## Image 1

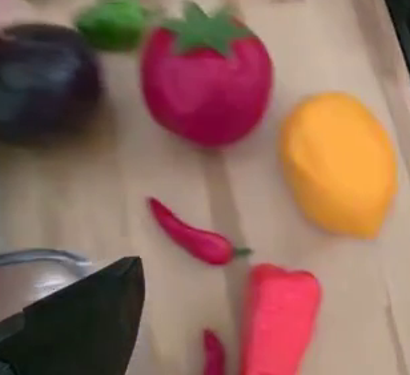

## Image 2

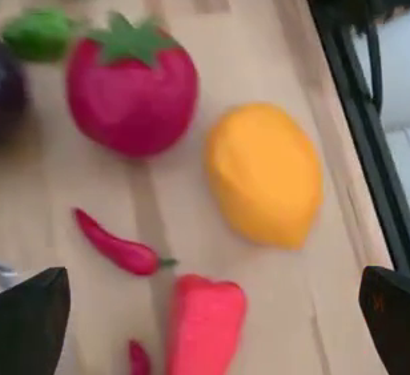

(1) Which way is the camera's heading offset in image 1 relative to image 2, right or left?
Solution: left
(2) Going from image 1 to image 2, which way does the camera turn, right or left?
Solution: right
